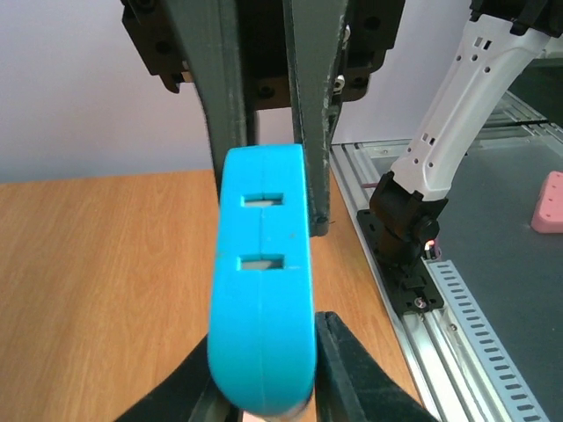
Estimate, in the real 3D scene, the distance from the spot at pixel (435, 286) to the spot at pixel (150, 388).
396 mm
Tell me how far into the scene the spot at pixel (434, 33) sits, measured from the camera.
628 mm
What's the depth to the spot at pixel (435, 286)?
489 mm
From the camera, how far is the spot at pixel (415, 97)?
712 mm
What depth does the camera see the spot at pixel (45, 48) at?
541 mm
